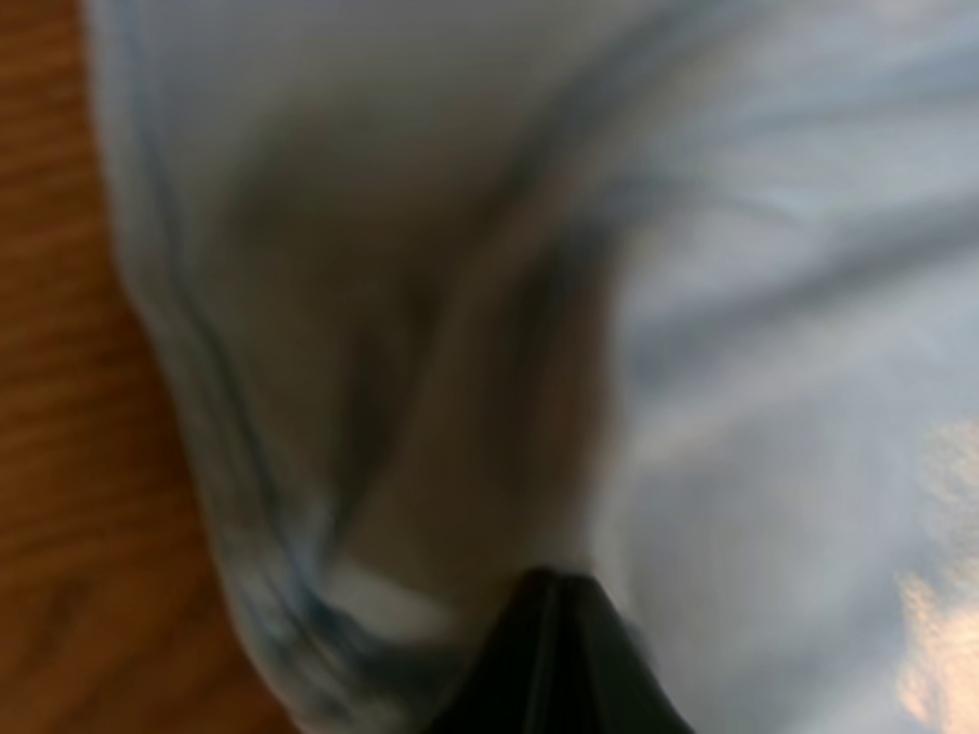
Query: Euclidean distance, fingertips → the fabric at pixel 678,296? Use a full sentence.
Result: Measured at the fingertips, my distance to the fabric at pixel 678,296 is 49 mm.
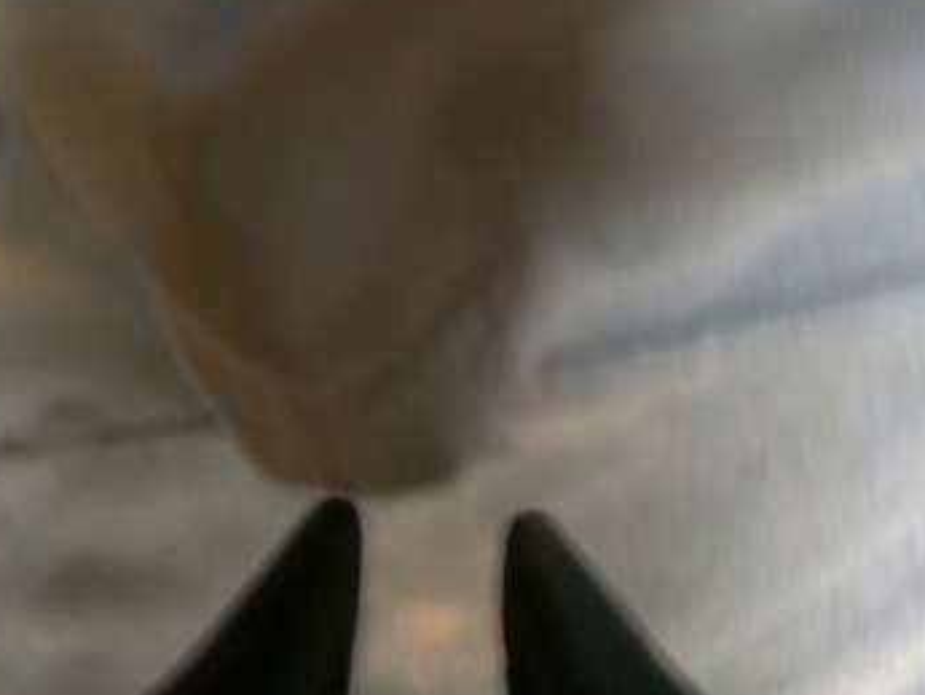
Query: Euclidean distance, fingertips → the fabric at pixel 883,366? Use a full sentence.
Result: Measured at the fingertips, my distance to the fabric at pixel 883,366 is 60 mm.
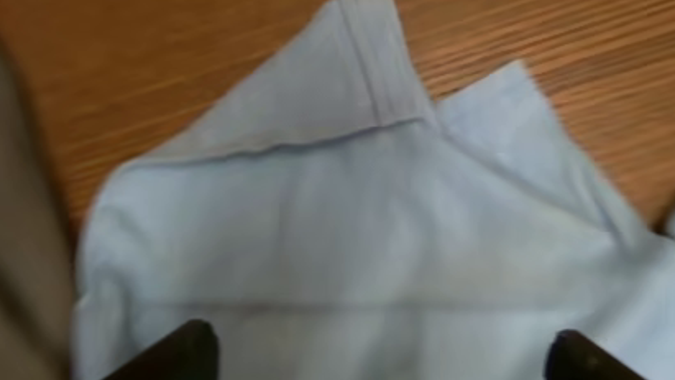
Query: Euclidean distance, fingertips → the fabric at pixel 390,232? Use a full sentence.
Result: Measured at the fingertips, my distance to the fabric at pixel 390,232 is 123 mm.
